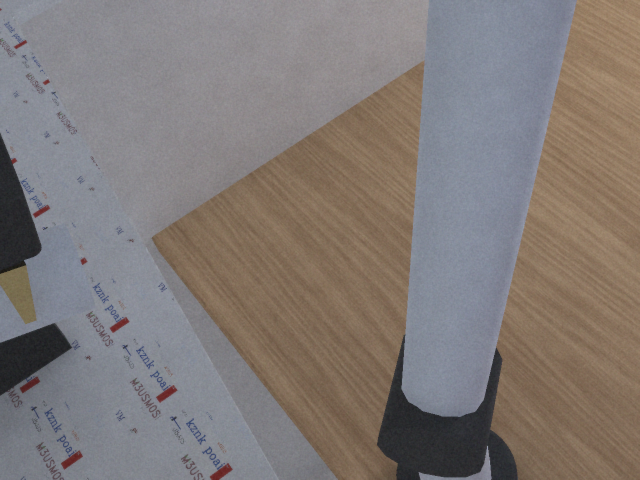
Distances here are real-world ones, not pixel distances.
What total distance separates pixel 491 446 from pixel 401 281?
0.223 metres

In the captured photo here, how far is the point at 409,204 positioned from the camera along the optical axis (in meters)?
1.022

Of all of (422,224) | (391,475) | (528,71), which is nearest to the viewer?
(528,71)

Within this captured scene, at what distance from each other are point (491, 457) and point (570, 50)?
0.551 meters

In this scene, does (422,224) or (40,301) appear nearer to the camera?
(422,224)

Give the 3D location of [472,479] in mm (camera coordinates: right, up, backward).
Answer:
(121, -189, -735)

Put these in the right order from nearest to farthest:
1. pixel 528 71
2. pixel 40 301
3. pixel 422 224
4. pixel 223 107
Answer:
pixel 528 71 → pixel 422 224 → pixel 40 301 → pixel 223 107

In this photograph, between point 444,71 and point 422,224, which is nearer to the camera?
point 444,71

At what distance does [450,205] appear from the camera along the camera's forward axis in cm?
45.5

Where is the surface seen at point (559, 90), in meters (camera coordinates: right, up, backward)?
(0.279, 0.174, -1.082)

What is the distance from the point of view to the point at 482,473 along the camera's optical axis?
2.430 ft

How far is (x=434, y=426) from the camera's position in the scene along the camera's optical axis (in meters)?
0.635

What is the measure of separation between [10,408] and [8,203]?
4.653 ft

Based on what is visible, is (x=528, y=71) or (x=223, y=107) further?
(x=223, y=107)

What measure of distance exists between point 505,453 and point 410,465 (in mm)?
132

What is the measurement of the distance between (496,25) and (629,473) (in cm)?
55.2

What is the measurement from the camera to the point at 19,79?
2.515 meters

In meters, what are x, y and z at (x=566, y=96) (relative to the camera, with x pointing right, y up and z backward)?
(0.285, 0.166, -1.073)

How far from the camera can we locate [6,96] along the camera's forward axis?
2481 millimetres

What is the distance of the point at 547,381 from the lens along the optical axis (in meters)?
0.859

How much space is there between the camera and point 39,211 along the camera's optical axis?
86.03 inches

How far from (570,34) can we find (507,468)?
58.7cm

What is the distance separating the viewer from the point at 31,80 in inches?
98.49
